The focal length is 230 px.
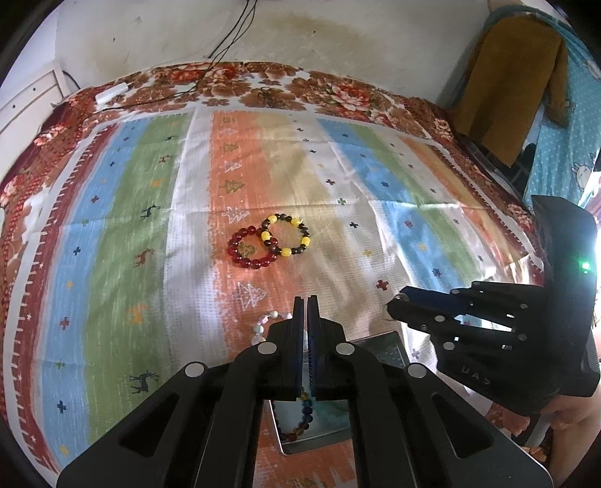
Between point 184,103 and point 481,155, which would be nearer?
point 184,103

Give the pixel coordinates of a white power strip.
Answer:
(111, 92)

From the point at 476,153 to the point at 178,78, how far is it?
4.723ft

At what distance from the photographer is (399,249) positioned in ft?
1.275

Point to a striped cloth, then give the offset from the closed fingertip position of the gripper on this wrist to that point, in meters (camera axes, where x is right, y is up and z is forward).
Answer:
(113, 225), offset (-0.298, 0.070, 0.137)

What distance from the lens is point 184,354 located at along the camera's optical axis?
20.7 centimetres

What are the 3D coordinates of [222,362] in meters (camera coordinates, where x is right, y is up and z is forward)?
(-0.088, -0.123, 0.215)

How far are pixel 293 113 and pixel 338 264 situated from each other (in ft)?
1.792

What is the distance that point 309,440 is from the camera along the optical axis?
0.180m

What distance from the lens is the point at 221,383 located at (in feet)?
0.207

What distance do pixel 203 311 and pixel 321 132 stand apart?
550 mm

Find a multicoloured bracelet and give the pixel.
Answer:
(301, 417)

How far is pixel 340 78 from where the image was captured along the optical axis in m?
0.839

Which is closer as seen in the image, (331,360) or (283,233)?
(331,360)

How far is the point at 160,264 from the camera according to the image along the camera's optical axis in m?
0.259

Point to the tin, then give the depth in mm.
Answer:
(383,351), 201 mm

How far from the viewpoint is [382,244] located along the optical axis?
37.8 cm

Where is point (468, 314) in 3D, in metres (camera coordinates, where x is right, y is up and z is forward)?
(0.132, -0.053, 0.146)

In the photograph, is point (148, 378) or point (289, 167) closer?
point (148, 378)

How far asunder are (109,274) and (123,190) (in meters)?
0.174

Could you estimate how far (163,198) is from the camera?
0.325 m

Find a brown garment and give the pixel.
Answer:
(507, 86)
